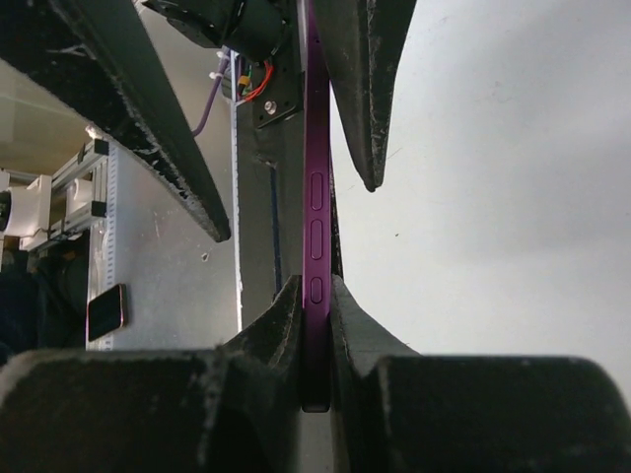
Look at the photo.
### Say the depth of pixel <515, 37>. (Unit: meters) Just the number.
0.279

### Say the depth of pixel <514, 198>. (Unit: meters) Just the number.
0.267

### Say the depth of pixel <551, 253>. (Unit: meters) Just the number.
0.249

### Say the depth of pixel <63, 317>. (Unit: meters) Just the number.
0.931

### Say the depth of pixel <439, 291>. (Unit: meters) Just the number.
0.295

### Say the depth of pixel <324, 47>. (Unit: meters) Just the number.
0.117

